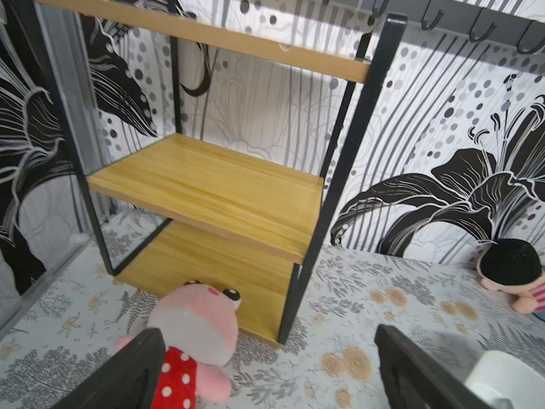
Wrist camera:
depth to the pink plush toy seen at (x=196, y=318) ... 0.258m
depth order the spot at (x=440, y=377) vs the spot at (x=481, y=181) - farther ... the spot at (x=481, y=181)
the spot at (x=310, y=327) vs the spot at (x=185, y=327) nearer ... the spot at (x=185, y=327)
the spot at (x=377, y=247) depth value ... 0.570m
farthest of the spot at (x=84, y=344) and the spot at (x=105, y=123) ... the spot at (x=105, y=123)
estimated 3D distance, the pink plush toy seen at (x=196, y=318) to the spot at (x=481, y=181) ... 0.569m
